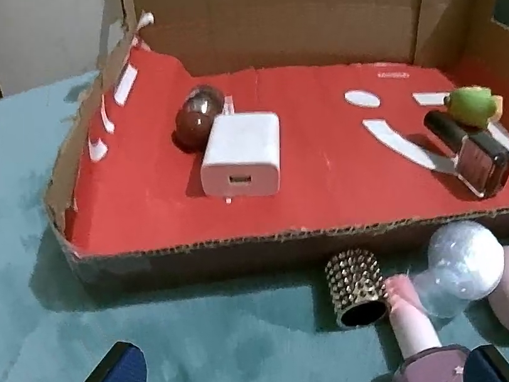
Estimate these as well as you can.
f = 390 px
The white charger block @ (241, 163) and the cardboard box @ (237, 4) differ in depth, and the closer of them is the white charger block.
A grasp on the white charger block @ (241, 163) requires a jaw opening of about 4.4 centimeters.
